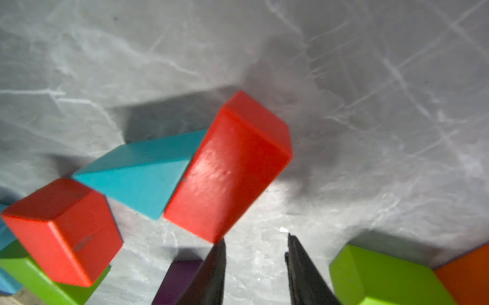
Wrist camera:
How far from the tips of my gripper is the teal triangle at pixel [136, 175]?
67 millimeters
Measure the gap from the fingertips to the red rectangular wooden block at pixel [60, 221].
106 millimeters
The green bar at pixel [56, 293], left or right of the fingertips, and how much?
Left 143 millimeters
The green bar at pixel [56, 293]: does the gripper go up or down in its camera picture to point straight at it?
Down
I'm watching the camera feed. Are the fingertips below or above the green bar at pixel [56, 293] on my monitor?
Above
